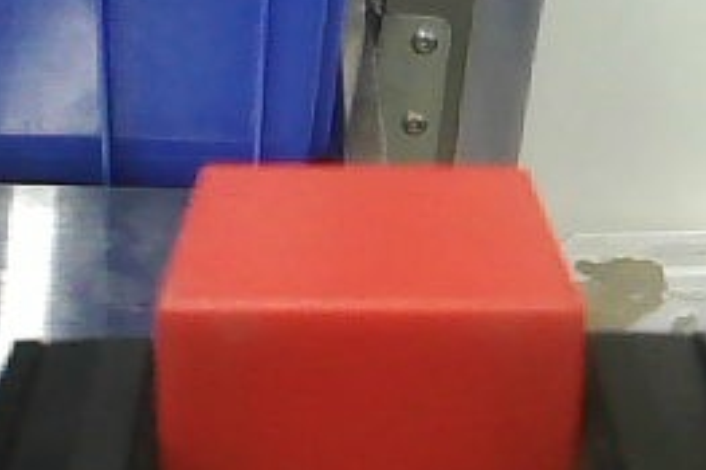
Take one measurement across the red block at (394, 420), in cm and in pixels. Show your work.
True size ≈ 3.3 cm
Edge pixels: (159, 420), (578, 420)
Apparent size = 578 - 159 = 419 px
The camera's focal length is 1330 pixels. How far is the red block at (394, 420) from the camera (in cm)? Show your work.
Depth = focal length * true size / apparent size = 1330 * 3.3 / 419 = 10.5 cm
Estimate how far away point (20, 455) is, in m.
0.097
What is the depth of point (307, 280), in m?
0.105
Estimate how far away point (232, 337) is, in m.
0.101
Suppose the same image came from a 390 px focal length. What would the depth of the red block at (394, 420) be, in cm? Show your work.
Depth = focal length * true size / apparent size = 390 * 3.3 / 419 = 3.1 cm
